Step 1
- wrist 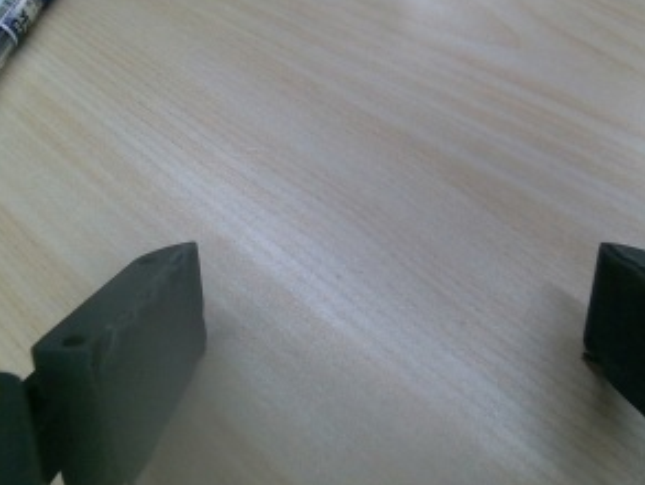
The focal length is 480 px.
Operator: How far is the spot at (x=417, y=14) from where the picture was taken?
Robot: Estimated at 15.4 cm.
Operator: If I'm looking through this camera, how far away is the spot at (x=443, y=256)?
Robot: That's 11.3 cm.
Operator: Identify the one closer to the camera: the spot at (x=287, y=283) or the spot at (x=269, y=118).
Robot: The nearer one is the spot at (x=287, y=283).
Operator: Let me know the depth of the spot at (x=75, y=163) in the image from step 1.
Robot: Depth: 13.2 cm.
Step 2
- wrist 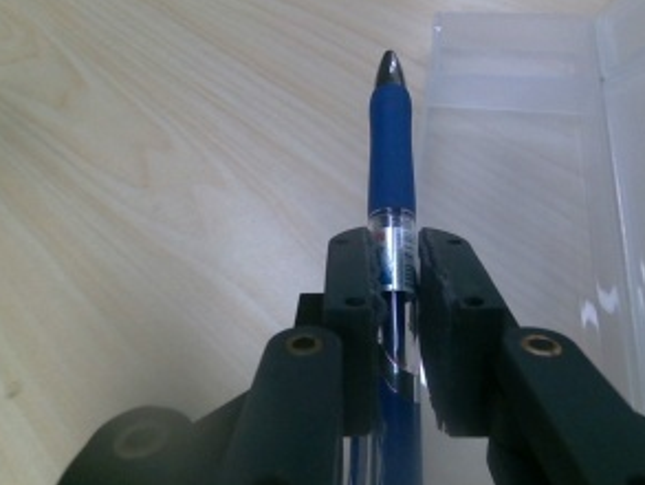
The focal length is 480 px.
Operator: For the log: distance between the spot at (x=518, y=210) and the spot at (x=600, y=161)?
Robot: 4.3 cm or so.
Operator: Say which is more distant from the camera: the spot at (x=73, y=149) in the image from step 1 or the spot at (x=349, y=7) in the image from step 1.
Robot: The spot at (x=349, y=7) in the image from step 1.
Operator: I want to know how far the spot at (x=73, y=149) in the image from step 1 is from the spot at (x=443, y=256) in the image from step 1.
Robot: Roughly 10.3 cm.
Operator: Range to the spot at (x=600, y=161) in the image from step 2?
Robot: That's 19.2 cm.
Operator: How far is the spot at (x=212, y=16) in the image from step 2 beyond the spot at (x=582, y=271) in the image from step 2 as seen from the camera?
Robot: Around 10.9 cm, I think.
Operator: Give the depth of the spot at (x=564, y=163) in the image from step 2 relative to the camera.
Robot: Depth: 19.4 cm.
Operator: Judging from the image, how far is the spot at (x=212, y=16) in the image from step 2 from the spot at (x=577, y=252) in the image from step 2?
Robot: Roughly 23.3 cm in a straight line.
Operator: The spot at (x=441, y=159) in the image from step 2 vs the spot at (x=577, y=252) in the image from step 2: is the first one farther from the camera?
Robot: Yes.
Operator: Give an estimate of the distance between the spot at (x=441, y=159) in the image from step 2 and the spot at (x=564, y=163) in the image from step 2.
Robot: Around 5.1 cm, point to point.
